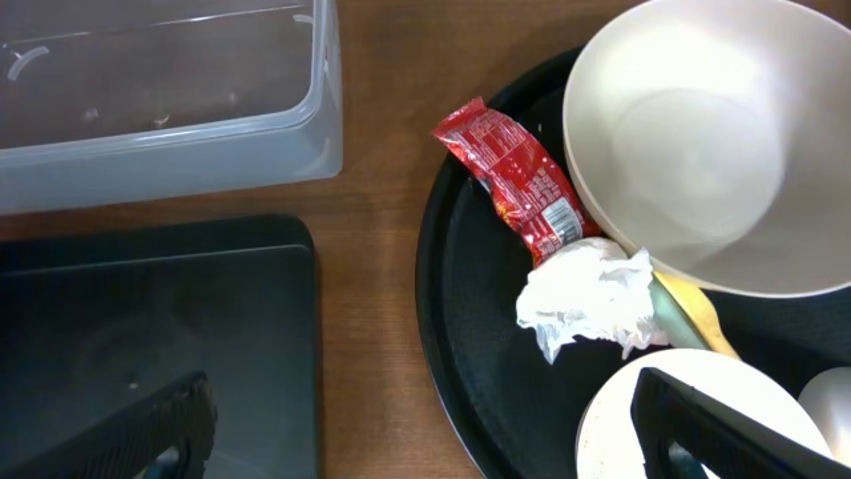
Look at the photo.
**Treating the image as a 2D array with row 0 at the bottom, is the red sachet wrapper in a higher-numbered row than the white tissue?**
yes

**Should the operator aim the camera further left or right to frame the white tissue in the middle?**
right

